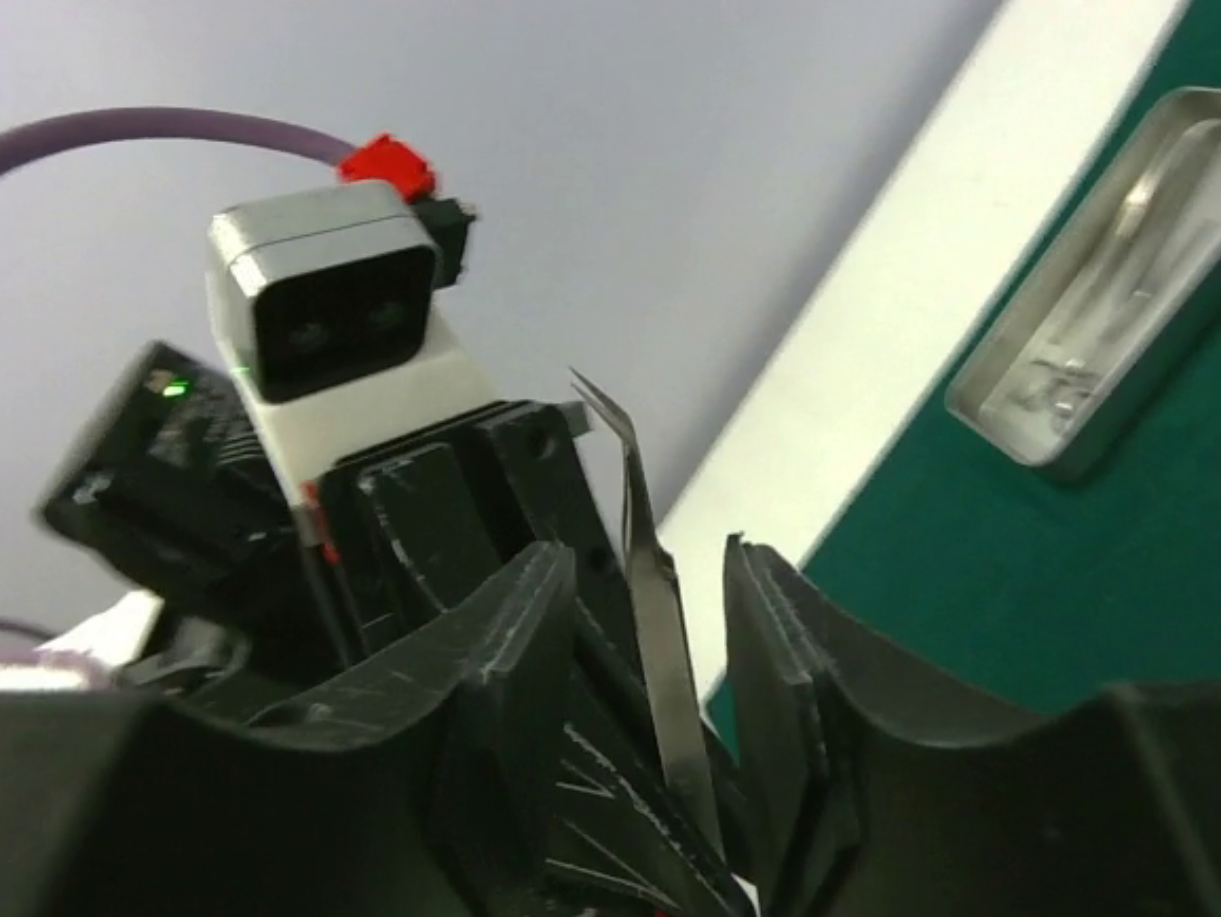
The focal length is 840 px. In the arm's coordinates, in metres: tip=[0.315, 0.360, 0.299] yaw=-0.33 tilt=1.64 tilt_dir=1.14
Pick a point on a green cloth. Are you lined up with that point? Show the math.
Green cloth: pixel (1173, 567)
Where the gripper would land if it went straight down: right of the picture
Error right in the picture ≈ -0.006 m
Error up in the picture ≈ 0.127 m
Picture right, in the arm's axes = (cos(yaw), sin(yaw)) = (cos(-0.33), sin(-0.33)) = (0.946, -0.324)
Picture up, in the arm's axes = (-sin(yaw), cos(yaw)) = (0.324, 0.946)
Move = error right × picture right + error up × picture up = -0.006 × (0.946, -0.324) + 0.127 × (0.324, 0.946) = (0.035, 0.122) m
Goal = tip + move = (0.315, 0.360) + (0.035, 0.122) = (0.350, 0.482) m
Length of the move = √(0.035² + 0.122²) = 0.127 m
Lined up (within 0.02 m)? 0.127 ≥ 0.02, so no
